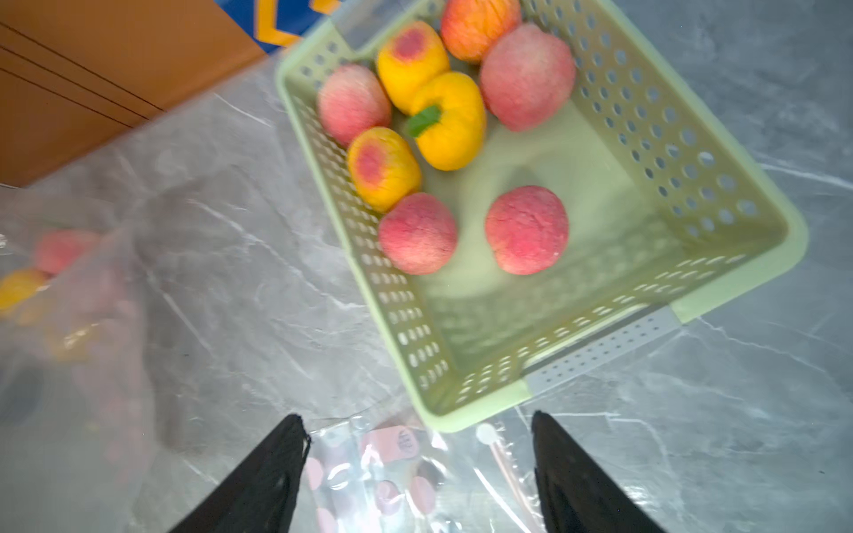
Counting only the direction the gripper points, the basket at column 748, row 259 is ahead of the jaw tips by 6.6 centimeters.
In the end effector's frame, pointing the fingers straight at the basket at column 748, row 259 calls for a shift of 15.6 centimeters to the right and 2.5 centimeters up.
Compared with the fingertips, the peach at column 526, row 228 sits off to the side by 7.0 centimeters to the right.
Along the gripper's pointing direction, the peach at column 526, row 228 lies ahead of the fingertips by 12.2 centimeters.
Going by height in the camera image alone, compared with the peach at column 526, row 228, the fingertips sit lower.
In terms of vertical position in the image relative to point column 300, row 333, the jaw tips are further down.
